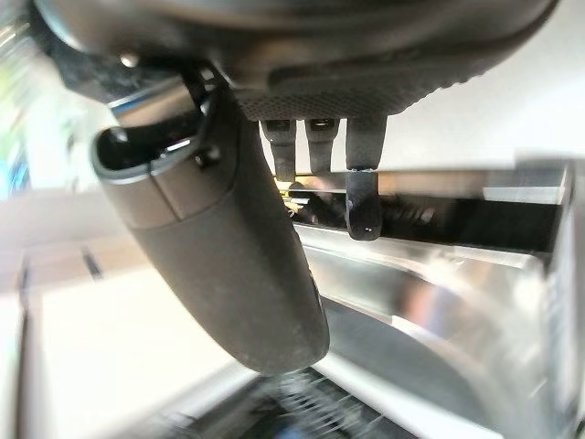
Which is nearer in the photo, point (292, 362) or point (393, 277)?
point (292, 362)

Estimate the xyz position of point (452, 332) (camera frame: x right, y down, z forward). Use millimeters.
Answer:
(78, 50, 134)

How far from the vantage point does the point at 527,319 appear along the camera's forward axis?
125mm

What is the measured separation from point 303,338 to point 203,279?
35mm

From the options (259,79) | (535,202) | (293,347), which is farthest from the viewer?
(535,202)

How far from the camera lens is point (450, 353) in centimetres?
13.5

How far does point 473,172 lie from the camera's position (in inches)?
6.47

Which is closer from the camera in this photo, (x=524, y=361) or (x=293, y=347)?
(x=293, y=347)

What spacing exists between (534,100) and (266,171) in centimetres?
15.9

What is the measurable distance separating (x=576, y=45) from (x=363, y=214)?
0.400 feet

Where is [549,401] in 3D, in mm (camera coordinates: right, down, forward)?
(129, 87, 136)

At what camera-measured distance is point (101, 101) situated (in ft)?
0.171

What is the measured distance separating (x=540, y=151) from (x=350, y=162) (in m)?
0.106

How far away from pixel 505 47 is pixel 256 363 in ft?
0.308

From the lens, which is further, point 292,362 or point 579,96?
point 579,96

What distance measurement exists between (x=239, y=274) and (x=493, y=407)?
205mm

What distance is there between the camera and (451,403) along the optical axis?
0.699 ft

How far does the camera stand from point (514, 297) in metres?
0.125

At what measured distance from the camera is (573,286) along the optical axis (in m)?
0.116

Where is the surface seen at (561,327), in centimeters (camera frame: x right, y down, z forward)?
(13.8, 5.1, 14.0)

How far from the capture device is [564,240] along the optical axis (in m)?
0.111

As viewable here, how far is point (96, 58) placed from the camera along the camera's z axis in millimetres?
46

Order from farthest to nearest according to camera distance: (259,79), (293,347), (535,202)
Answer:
(535,202) > (293,347) > (259,79)
